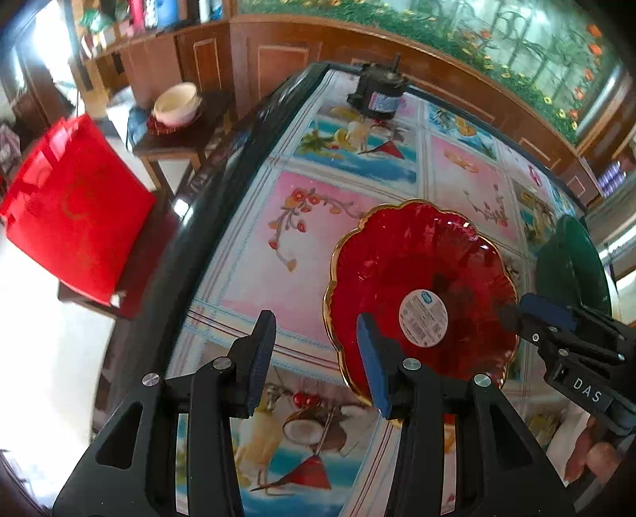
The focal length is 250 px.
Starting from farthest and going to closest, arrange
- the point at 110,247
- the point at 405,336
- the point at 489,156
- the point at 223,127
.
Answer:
the point at 223,127
the point at 110,247
the point at 489,156
the point at 405,336

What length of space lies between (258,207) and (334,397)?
14.7 centimetres

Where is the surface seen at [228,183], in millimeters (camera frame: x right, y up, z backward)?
(-71, 63, -187)

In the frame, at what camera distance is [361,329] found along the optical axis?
0.106 meters

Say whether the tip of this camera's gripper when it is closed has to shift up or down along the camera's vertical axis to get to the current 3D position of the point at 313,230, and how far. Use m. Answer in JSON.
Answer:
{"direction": "up", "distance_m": 0.057}

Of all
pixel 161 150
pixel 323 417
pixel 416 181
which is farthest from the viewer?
pixel 161 150

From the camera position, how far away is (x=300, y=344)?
14.8 centimetres

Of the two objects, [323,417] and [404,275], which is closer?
[323,417]

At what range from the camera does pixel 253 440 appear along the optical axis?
119 millimetres

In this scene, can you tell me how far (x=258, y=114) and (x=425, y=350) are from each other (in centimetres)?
27.6

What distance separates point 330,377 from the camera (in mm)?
142

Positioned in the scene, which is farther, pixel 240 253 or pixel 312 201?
pixel 312 201

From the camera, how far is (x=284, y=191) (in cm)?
19.3

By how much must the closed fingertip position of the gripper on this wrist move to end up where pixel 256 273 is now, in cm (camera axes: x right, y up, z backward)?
(-3.9, 2.6, -3.3)

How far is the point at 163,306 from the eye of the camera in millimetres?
141

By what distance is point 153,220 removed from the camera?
1.460ft

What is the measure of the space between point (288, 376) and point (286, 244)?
9.0 cm

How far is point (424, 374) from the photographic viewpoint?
0.070m

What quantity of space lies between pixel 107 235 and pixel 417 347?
47.4 centimetres

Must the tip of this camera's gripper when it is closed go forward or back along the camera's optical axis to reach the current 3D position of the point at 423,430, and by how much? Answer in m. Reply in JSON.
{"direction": "back", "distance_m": 0.082}

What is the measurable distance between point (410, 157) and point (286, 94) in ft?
0.556

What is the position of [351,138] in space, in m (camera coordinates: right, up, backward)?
(0.038, 0.127, -0.232)

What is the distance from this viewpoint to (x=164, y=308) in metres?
0.141

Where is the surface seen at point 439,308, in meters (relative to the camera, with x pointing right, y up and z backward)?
(0.093, -0.036, -0.165)

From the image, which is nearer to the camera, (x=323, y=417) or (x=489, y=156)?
(x=323, y=417)

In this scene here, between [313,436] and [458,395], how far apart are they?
4.00 inches

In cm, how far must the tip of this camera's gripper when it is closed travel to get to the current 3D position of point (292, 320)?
2.7
